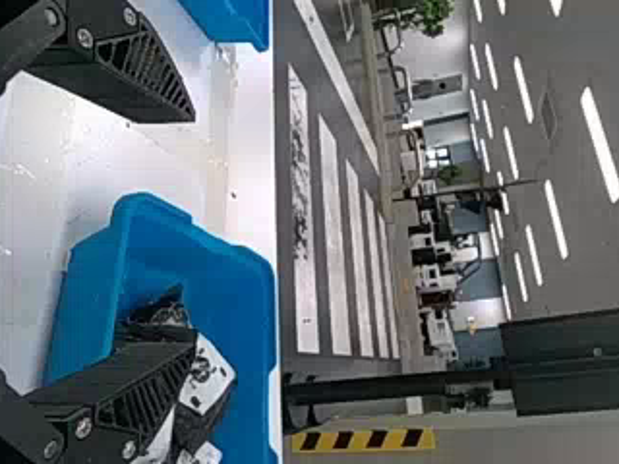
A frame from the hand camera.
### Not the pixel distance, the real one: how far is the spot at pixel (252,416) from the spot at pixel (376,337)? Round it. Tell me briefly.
roughly 460 centimeters

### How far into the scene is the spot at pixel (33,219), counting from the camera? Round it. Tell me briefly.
32 centimeters, roughly.

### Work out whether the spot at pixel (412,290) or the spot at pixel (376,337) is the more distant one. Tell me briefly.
The spot at pixel (412,290), I'd say.

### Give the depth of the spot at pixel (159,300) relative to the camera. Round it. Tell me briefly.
That's 40 centimeters.

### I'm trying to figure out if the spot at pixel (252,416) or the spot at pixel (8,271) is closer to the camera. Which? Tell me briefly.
The spot at pixel (8,271) is the nearer one.

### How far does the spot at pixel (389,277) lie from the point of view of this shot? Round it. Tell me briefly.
Around 645 centimeters.

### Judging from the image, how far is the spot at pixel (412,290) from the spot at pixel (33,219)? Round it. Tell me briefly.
Estimated: 758 centimeters.

